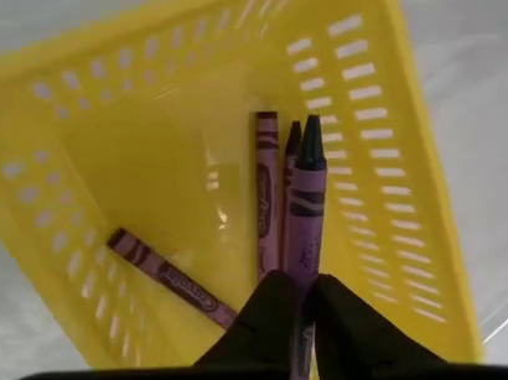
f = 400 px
Input: In the image, to point at the purple crayon at pixel column 306, row 198, up or down for the end effector?
Output: Up
Input: Work out how far the purple crayon at pixel column 306, row 198 is from the camera's viewpoint.
Output: Roughly 0.096m
